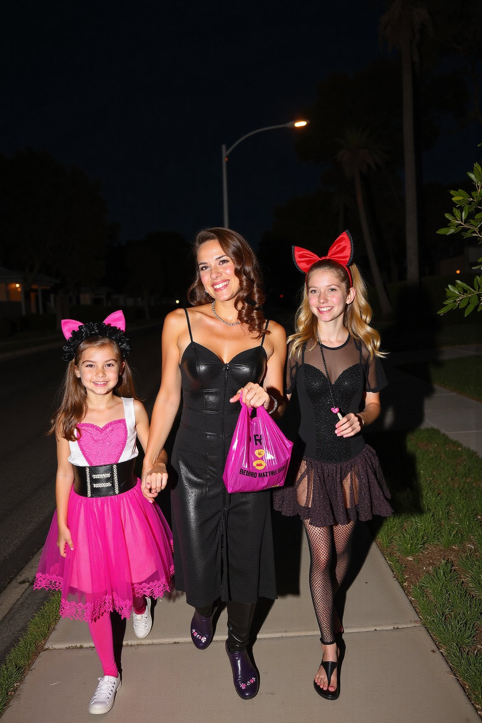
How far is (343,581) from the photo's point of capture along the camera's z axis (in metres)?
3.38

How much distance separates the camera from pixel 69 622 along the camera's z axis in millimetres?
3180

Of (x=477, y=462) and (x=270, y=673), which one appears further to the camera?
(x=477, y=462)

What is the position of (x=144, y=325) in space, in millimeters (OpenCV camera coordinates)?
(-8055, -2975, 44219)

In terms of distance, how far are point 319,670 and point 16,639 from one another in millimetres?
1796

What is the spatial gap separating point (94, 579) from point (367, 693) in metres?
1.38

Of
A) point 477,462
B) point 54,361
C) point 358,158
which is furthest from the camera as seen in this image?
point 358,158

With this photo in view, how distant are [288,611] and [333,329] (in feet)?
5.68

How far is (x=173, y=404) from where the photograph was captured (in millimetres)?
2678

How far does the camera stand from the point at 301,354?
2783mm

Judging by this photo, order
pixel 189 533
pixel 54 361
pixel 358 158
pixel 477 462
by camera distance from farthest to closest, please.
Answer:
pixel 358 158, pixel 54 361, pixel 477 462, pixel 189 533

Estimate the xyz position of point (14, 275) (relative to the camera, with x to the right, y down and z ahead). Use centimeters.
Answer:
(-1473, -555, 3450)

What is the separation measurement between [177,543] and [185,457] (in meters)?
0.50

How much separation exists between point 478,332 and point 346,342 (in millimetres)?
16183

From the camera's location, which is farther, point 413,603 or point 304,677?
point 413,603

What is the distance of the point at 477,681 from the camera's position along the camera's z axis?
7.98ft

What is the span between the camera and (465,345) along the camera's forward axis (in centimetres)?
1472

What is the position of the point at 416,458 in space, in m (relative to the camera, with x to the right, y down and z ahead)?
(1.86, 1.03, 5.62)

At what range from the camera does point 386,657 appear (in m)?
2.70

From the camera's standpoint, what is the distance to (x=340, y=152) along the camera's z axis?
91.4ft

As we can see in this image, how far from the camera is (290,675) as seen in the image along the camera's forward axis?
8.61 feet

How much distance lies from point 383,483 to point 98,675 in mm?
1741

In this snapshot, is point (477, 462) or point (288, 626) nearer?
point (288, 626)
